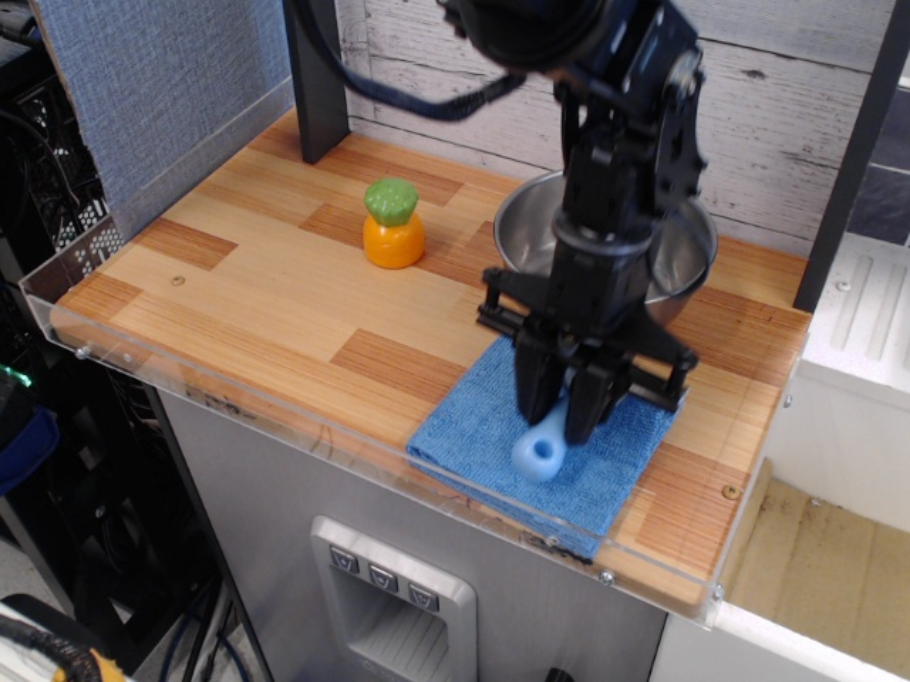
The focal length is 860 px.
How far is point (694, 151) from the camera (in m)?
0.325
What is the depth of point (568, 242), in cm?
33.6
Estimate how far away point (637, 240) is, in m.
0.336
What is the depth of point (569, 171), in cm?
33.2
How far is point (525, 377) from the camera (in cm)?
39.3
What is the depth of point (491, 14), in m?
0.238
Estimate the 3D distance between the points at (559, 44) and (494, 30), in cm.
1.9
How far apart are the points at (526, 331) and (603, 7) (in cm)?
17.7
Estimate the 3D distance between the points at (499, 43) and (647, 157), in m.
0.102
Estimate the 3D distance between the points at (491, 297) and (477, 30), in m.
0.171
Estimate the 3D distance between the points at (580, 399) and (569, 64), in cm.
16.6
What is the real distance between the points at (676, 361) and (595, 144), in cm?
9.4
